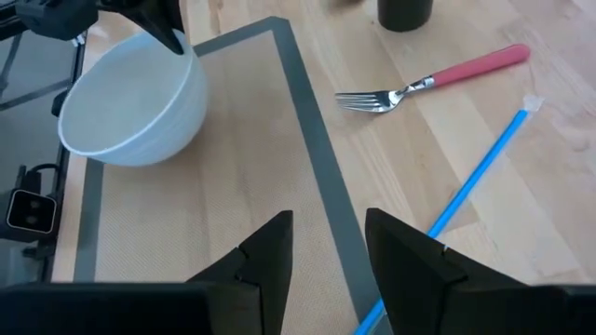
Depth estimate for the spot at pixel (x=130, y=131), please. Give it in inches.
12.9 in.
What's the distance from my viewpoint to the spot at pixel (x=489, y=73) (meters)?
0.298 m.
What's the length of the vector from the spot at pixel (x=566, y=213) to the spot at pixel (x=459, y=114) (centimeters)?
11.6 cm.
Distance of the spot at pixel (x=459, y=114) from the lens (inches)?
11.3 in.
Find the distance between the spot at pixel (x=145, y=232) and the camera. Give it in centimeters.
31.7 cm.
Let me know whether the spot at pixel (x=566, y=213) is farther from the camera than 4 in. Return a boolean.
True
